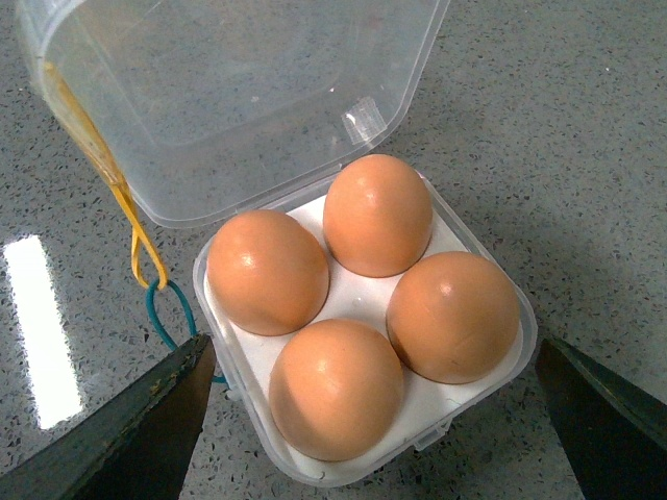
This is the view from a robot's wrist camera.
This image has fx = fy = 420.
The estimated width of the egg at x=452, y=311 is 3.8 cm.
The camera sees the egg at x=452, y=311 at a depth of 11.9 cm.
